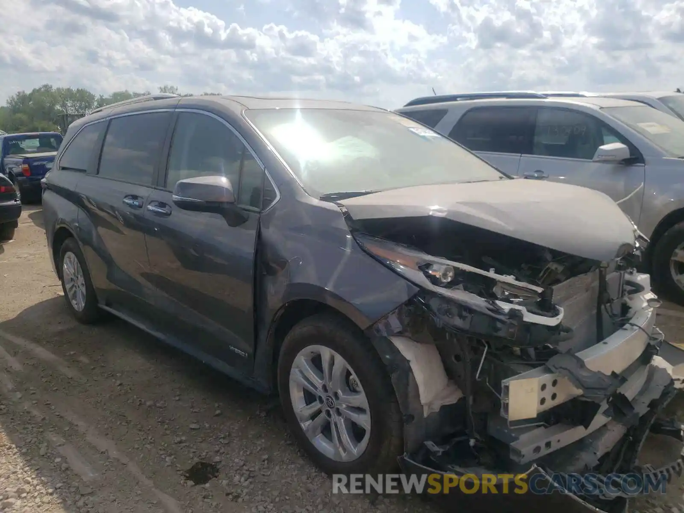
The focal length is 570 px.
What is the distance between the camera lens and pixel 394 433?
7.77 ft

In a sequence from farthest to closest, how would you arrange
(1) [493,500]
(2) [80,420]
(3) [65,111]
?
1. (3) [65,111]
2. (2) [80,420]
3. (1) [493,500]

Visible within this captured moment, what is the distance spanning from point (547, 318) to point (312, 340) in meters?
1.05

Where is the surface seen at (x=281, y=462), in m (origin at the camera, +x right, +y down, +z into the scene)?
(-0.31, 1.06, 2.93)

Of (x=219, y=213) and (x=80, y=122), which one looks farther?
(x=80, y=122)

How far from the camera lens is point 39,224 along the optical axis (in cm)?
1077

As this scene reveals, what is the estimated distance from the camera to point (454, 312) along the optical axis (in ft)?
7.02

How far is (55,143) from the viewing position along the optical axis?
14.6 m

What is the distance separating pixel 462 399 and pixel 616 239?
0.97 metres

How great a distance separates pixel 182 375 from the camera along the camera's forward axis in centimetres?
400

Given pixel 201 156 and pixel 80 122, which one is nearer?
pixel 201 156

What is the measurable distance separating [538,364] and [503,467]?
0.41m

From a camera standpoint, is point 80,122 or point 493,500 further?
point 80,122

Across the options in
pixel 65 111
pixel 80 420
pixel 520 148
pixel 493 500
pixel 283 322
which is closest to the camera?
pixel 493 500

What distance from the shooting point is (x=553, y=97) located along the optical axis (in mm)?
6305

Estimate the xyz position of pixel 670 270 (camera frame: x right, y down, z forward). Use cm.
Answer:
(300, 13, 517)

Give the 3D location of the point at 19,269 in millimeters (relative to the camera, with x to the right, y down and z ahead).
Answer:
(-4129, 167, 7262)

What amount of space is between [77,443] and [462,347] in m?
2.26

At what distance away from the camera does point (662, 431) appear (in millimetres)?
2674

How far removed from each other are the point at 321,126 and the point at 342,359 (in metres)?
1.49

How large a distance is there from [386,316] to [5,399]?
2.86 meters

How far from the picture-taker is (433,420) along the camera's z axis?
7.64 ft

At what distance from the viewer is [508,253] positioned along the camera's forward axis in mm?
2471
